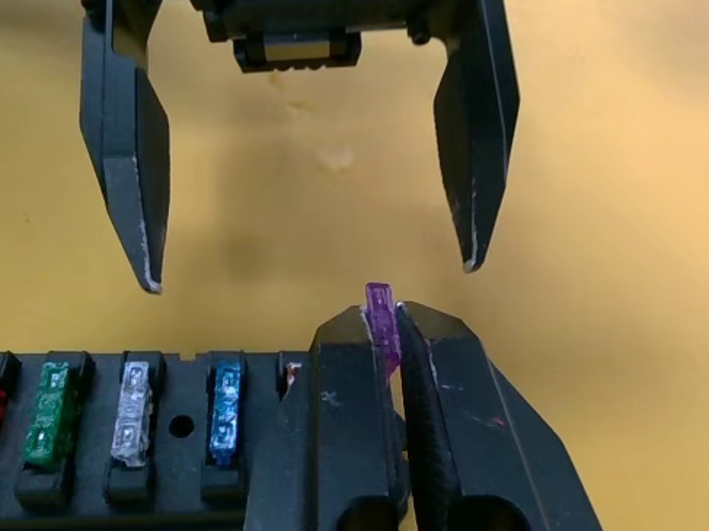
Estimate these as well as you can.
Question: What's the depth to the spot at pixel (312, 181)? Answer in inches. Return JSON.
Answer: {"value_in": 7.9}

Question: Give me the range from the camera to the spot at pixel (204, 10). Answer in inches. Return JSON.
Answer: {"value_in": 5.8}

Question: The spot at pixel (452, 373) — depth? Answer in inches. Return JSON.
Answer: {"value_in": 2.9}

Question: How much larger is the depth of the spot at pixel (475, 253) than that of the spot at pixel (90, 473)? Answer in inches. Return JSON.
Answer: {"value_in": 1.2}

